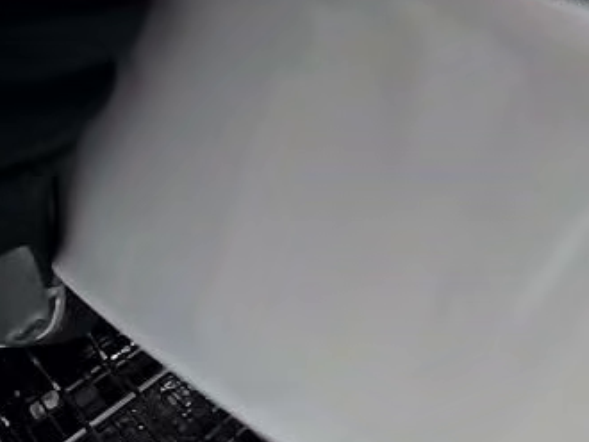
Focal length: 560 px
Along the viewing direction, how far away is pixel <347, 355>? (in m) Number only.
0.074
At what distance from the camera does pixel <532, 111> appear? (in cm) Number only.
6.2
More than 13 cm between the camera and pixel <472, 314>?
no
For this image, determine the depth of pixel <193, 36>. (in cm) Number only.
7.2
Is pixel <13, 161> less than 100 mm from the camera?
yes
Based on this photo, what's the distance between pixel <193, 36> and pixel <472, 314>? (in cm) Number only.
4.9
